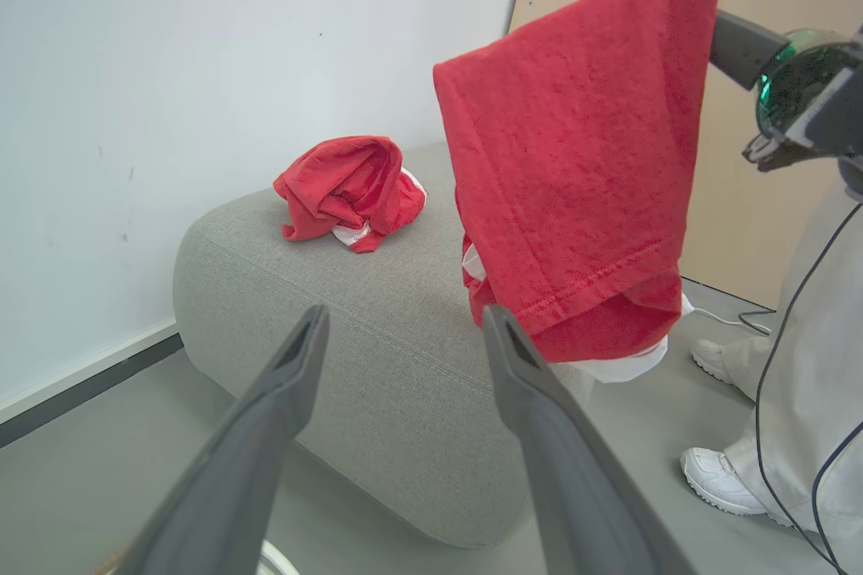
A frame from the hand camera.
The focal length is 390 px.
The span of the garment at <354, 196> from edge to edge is 6.6 in.
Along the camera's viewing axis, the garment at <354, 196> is 17.6 in out.
